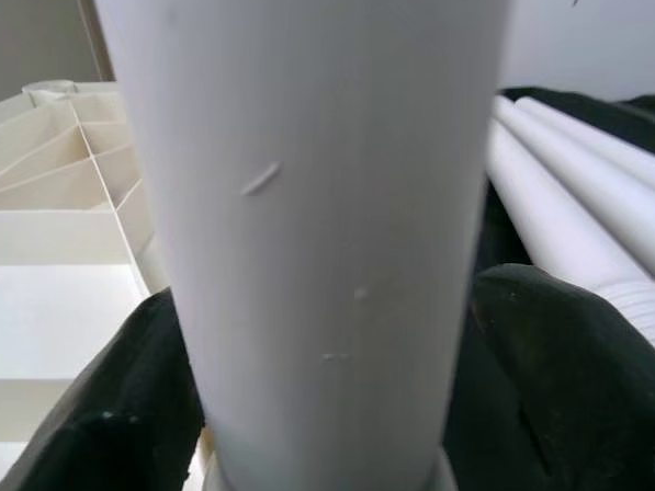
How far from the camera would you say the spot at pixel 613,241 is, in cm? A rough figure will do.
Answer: I'd estimate 23 cm.
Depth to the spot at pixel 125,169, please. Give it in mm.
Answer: About 309 mm from the camera.
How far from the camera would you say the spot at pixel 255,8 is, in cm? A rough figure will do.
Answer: Looks like 4 cm.
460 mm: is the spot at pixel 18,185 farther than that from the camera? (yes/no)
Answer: No
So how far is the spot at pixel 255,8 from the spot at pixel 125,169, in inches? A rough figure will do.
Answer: Looks like 12 in.
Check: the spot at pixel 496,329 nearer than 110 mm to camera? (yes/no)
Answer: Yes
